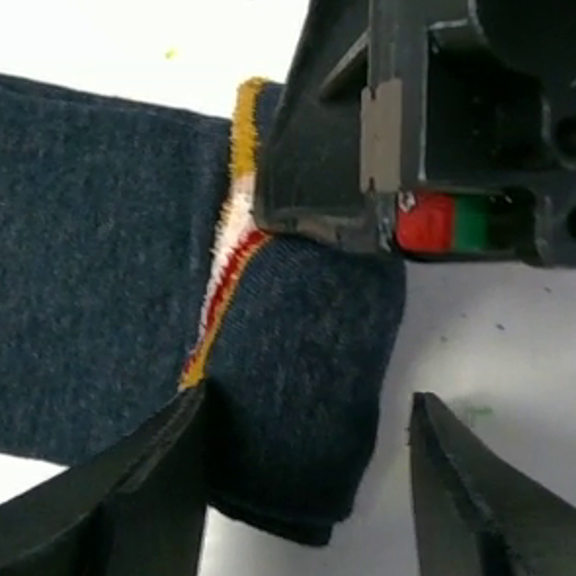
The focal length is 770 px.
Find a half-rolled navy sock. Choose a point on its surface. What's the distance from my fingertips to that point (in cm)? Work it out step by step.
Where the fingertips would meet: pixel (312, 406), depth ≈ 14.9 cm
Half-rolled navy sock: pixel (30, 260), depth ≈ 16.7 cm
Ahead = object depth - fingertip depth = 16.7 - 14.9 = 1.8 cm
Right of the fingertips ≈ -6.3 cm
Down from the fingertips ≈ -3.0 cm
Straight-line distance = sqrt(ahead^2 + right^2 + down^2) = sqrt(1.8^2 + (-6.3)^2 + (-3.0)^2) = 7.2 cm
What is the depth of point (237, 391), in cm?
14.3
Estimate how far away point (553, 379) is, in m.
0.170
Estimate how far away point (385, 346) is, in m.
0.147
